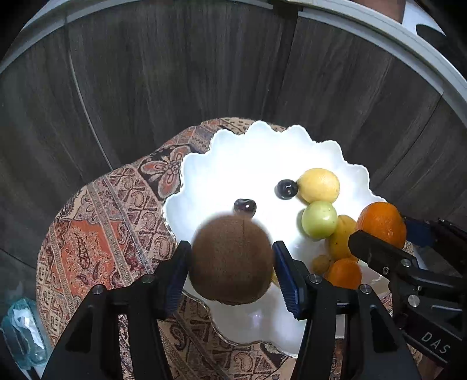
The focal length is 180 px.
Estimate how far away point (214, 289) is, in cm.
8.4
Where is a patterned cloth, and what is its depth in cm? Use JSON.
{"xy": [102, 233], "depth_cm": 19.4}
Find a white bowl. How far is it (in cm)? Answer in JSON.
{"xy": [204, 175], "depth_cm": 20.7}
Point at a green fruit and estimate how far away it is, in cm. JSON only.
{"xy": [319, 219], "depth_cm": 19.1}
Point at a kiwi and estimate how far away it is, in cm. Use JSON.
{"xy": [230, 260], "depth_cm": 8.5}
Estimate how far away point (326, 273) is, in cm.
17.2
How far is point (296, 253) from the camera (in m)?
0.207
